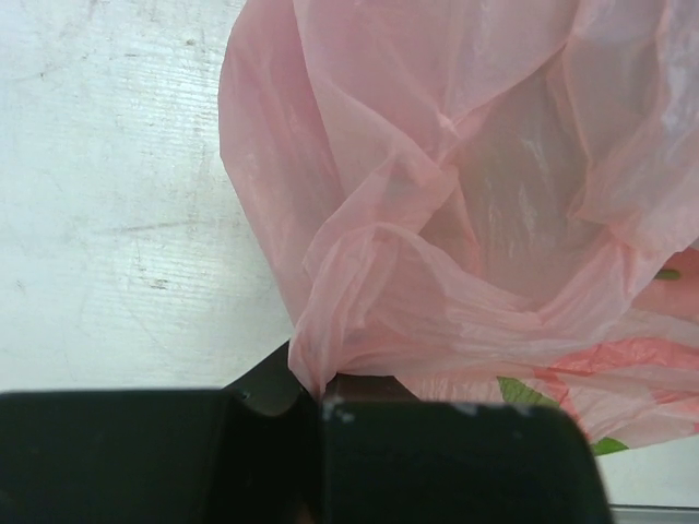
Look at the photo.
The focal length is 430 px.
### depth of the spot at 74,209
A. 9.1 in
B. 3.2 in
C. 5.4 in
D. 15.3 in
A

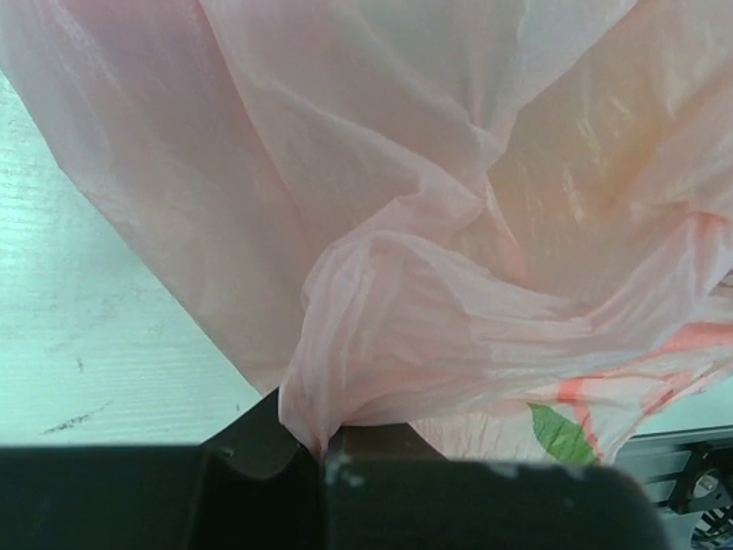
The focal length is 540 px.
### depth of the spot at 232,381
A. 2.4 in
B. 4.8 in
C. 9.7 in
C

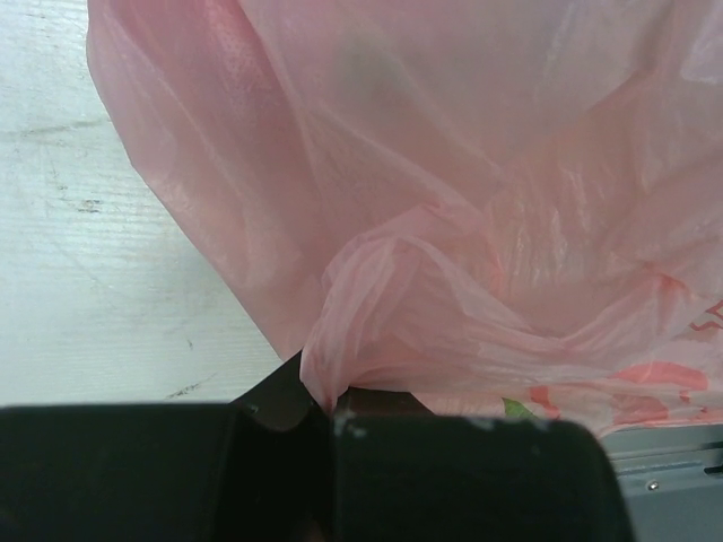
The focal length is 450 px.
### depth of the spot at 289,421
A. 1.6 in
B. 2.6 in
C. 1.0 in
B

